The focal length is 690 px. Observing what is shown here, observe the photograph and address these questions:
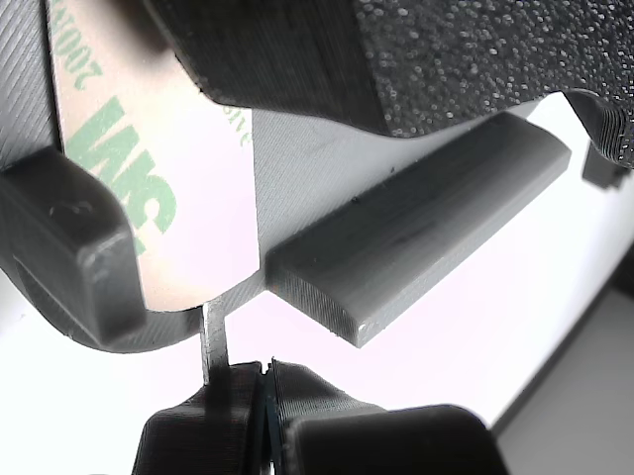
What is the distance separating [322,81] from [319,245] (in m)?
0.06

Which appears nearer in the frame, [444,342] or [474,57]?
[474,57]

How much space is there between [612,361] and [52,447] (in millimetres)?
863

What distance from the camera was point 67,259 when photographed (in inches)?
2.35

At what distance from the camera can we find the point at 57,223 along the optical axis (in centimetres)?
6.0

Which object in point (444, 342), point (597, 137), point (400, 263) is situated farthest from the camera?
point (444, 342)

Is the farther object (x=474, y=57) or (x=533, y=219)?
(x=533, y=219)

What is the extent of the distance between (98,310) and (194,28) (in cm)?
2.9

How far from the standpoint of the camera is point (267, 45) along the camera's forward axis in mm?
61

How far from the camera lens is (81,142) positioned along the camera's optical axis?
0.08m

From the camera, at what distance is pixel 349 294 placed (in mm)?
113

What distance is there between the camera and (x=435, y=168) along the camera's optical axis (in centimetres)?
14.5

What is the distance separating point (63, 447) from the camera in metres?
0.15

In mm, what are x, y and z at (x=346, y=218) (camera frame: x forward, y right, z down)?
(129, 3, -7)

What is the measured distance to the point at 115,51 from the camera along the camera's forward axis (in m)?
0.07

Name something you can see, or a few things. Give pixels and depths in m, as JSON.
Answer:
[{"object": "strip", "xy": [150, 177], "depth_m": 0.088}, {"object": "raised grey bar", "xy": [416, 229], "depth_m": 0.129}]

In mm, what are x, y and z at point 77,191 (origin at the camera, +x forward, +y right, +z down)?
(64, -25, -6)

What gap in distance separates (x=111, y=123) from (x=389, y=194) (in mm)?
70
